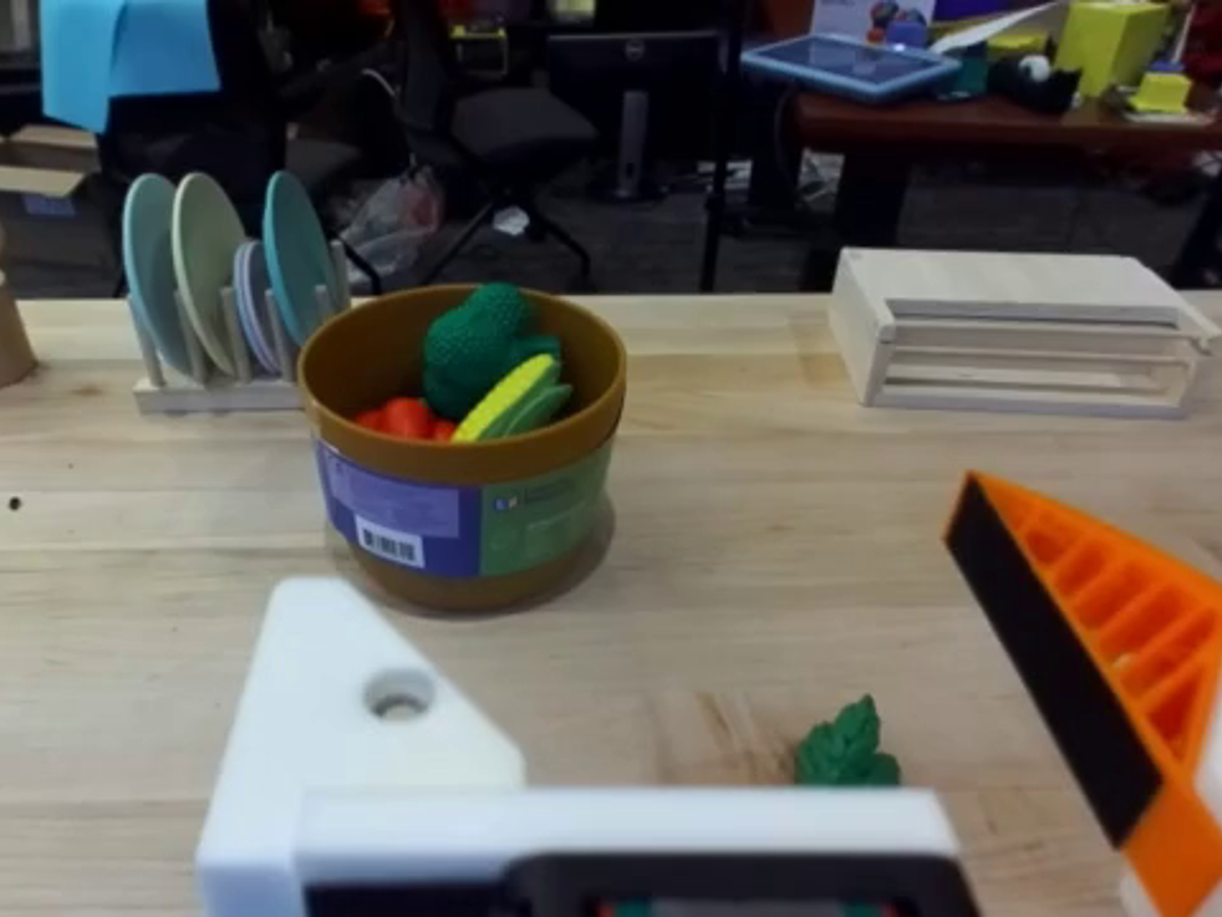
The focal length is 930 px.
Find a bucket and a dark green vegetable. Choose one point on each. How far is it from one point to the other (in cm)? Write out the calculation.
Bucket: at (467, 485), depth ≈ 35.3 cm
Dark green vegetable: at (843, 747), depth ≈ 31.8 cm
Offset in the image plane ≈ 15.9 cm
Depth offset = 35.3 − 31.8 = 3.5 cm
Straight-line distance = √(offset in the image plane² + depth offset²) = √(15.9² + 3.5²) = 16.3 cm
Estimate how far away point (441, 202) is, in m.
3.04
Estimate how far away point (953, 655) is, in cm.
38.6
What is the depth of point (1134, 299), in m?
0.54
